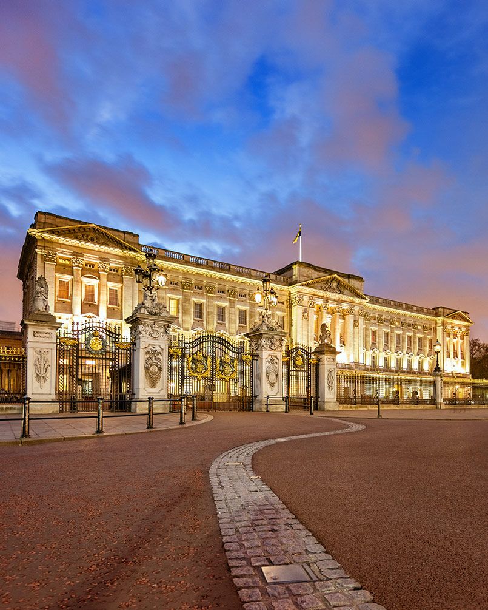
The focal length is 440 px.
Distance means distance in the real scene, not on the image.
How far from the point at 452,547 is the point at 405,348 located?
76940 millimetres

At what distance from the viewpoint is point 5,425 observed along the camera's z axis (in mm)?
13516

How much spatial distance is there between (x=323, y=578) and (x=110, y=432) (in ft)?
30.5

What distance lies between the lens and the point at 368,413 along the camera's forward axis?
2569 centimetres

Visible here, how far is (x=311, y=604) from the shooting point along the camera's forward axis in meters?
2.76

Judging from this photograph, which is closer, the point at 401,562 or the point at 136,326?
the point at 401,562

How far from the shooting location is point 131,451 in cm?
856

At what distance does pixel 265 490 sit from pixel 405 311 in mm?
75186

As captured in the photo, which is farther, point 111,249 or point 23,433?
point 111,249

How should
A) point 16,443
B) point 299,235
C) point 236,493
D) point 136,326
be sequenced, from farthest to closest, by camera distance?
point 299,235, point 136,326, point 16,443, point 236,493

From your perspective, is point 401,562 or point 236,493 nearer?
point 401,562

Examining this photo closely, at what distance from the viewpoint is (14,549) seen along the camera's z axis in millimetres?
3670

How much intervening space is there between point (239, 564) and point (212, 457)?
15.9ft

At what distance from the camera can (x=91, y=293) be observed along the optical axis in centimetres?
4422

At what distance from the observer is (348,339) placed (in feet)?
211

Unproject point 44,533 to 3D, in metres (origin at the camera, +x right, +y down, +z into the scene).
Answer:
(-1.81, 2.07, 4.02)

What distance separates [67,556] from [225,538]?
4.22 feet

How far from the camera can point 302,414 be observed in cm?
2088

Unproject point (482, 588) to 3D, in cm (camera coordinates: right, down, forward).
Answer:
(163, 193, 303)

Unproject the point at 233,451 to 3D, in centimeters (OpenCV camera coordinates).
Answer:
(-21, 288, 873)

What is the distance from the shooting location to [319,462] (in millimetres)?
7648

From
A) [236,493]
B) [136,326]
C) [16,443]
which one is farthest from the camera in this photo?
[136,326]

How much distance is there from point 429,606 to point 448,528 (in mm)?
1662
